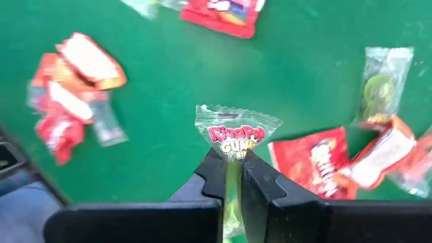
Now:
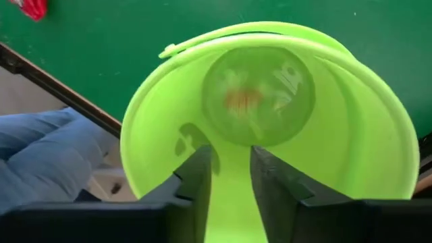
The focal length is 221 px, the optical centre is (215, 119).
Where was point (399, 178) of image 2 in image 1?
out of view
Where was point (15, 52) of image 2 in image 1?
[38, 167]
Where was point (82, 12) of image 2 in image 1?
[92, 163]
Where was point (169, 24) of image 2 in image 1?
[145, 190]
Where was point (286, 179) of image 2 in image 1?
on the gripper
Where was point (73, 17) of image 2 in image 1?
[85, 164]
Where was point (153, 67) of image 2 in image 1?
hidden
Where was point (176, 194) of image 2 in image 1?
on the gripper
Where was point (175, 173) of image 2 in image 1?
on the gripper
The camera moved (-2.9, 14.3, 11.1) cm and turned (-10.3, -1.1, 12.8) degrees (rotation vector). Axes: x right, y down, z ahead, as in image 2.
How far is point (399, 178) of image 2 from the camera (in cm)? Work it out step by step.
Same point in image 1: out of view, so can't triangulate
Depth ~ 10.6 cm
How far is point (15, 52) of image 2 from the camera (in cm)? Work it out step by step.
Same point in image 1: (38, 167)
Lens distortion: small
Corrected for the turn = (38, 167) rotated by (10.3, 1.1, -12.8) degrees = (61, 162)
Disparity in y = 162 - 52 = 110 px
Pixels from centre = 162 - 119 = 43 px
Depth = (focal length * move down - pixels from centre * move ahead) / disparity = (221 * 14.3 - 43 * 11.1) / 110 = (3160.3 - 477.3) / 110 = 2683 / 110 = 24.4 cm
